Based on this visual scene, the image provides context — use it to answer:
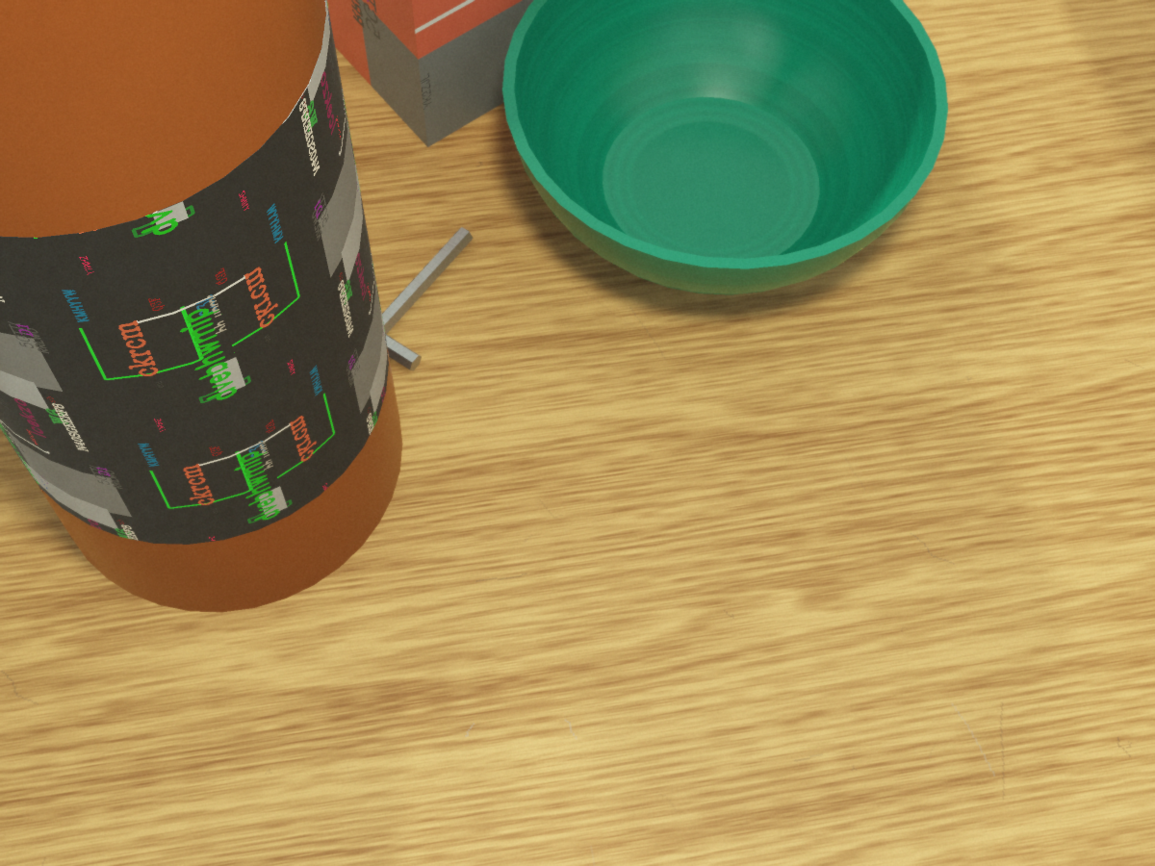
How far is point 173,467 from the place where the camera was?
31.2 centimetres

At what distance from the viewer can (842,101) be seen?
0.44 metres

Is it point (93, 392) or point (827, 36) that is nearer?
point (93, 392)

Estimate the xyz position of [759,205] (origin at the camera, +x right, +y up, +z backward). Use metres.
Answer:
(0.051, 0.063, -0.434)

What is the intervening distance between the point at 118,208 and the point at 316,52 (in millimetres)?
43

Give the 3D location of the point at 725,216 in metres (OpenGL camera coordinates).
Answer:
(0.041, 0.060, -0.432)

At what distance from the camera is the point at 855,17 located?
428 mm

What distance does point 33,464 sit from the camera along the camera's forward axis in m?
0.33

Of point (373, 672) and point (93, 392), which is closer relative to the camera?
point (93, 392)

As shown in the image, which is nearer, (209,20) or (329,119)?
(209,20)

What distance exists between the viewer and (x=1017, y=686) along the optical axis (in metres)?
0.37

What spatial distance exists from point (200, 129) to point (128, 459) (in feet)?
0.31

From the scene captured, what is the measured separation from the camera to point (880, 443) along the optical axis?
0.40 meters

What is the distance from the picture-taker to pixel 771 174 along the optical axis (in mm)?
439

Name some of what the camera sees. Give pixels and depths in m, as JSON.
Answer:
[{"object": "bowl", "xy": [725, 131], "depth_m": 0.446}]

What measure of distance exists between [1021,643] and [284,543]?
0.583 ft

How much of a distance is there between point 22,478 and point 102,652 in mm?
54

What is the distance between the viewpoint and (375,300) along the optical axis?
1.113 feet
